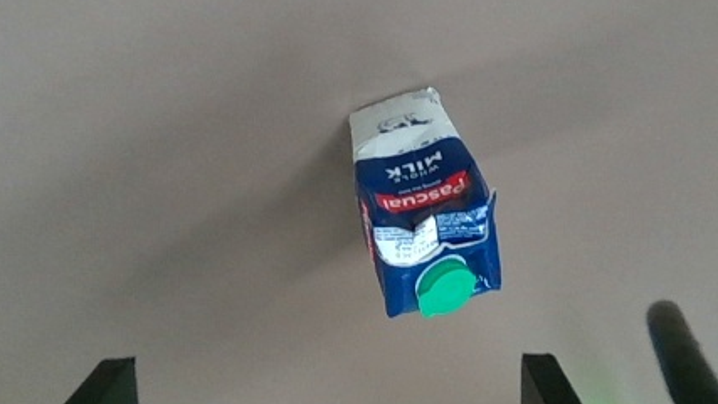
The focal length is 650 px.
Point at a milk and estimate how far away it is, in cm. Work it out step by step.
Position in the image: (421, 211)
Endpoints: (362, 215), (489, 190)
Apparent size = √((489 − 362)² + (215 − 190)²) = 129 px
Physical size ≈ 7.1 cm
Distance from the camera = focal length × physical size / apparent size = 650 × 7.1 / 129 = 35.8 cm
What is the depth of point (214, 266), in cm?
55.0
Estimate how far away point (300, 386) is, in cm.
60.2
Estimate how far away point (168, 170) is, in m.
0.52
